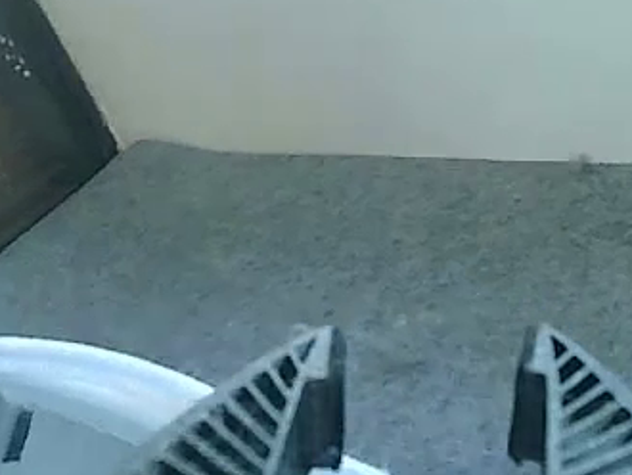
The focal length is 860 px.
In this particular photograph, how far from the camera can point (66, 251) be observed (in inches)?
27.59

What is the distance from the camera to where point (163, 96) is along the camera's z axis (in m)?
0.749

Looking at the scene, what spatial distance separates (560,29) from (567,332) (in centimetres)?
17.9

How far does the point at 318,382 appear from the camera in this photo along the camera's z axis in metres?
0.119

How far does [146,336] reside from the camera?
567 millimetres

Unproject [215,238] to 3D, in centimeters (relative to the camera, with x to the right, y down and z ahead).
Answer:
(-7.2, 0.0, 63.4)

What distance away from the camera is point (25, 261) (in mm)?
712

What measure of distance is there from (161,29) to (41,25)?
139mm

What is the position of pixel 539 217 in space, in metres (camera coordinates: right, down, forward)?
(0.135, -0.012, 0.513)

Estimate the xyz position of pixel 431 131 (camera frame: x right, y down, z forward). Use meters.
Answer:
(0.081, -0.075, 0.599)

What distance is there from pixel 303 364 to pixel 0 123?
27.93 inches

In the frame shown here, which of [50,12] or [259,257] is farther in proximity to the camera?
[50,12]

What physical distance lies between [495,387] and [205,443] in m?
0.332

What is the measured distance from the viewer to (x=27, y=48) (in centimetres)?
77.0

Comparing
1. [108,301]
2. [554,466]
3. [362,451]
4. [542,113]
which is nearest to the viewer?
[554,466]

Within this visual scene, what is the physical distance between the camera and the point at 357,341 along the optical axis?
0.485 metres

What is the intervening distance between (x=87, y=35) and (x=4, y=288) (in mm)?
222

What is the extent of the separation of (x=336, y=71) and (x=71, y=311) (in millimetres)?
249

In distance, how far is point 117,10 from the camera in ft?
2.315

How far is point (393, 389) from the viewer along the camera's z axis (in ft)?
1.458

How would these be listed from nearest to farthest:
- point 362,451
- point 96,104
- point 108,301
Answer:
point 362,451 → point 108,301 → point 96,104

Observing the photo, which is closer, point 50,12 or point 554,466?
point 554,466
